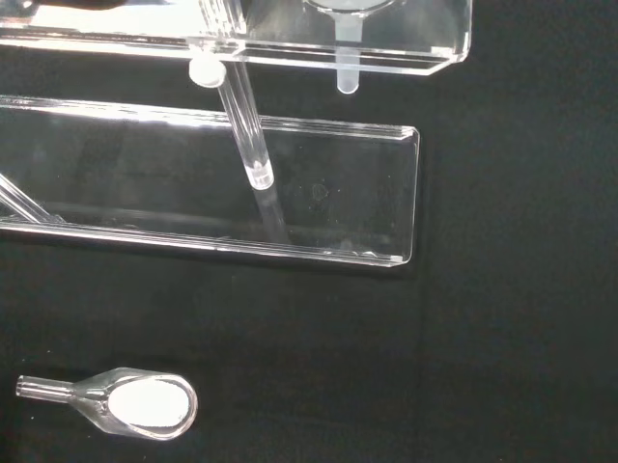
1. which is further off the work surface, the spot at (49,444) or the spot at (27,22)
spot at (27,22)
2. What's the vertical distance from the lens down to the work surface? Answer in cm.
34.3
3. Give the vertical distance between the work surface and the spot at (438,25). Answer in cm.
18.7
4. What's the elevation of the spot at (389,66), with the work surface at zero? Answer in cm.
18.1
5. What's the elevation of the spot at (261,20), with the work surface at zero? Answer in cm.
18.3
